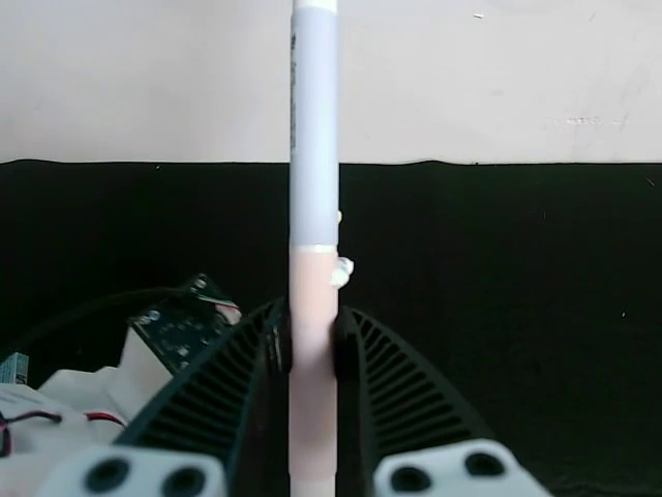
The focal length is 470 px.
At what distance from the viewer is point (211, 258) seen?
0.45 meters

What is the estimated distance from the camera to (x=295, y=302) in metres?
0.14

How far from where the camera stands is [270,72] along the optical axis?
41.4cm

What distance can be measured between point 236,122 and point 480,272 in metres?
0.27

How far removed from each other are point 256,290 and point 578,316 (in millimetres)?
279

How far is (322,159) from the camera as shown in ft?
0.44

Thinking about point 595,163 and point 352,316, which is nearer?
point 352,316

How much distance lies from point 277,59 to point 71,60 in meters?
0.18

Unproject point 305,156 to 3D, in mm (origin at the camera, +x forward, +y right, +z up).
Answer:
(135, -6, 24)

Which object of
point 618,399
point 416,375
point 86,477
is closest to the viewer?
point 86,477

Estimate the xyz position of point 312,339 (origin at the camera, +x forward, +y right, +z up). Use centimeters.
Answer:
(13.7, -0.4, -2.9)

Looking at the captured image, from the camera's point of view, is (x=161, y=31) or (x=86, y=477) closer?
(x=86, y=477)

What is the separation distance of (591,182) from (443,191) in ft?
0.47

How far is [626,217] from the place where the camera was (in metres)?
0.44

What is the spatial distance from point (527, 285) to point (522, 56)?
0.19 m

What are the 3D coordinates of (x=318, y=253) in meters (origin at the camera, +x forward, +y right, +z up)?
(0.135, -0.002, -0.004)

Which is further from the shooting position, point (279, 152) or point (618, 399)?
point (279, 152)

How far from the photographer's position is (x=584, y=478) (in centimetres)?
33.4

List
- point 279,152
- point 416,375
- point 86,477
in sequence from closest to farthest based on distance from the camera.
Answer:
1. point 86,477
2. point 416,375
3. point 279,152

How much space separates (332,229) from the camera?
13.8 centimetres

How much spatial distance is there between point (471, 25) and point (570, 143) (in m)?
0.18

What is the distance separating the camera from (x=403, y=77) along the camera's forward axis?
16.27 inches

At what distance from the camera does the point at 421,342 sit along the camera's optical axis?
39.3cm
